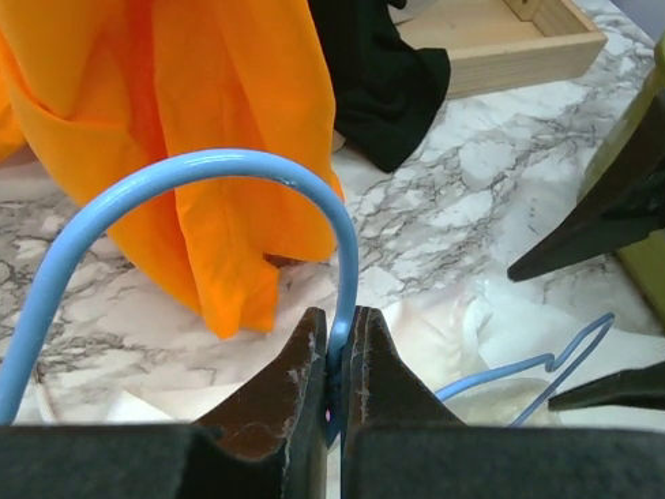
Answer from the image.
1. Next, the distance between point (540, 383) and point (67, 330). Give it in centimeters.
32.6cm.
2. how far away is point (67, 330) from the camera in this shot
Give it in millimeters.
388mm.
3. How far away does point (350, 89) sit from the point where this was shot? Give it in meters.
0.498m.
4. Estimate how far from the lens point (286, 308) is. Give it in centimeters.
42.6cm.
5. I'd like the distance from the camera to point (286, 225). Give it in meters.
0.361m.
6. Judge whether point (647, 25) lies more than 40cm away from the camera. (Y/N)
Y.
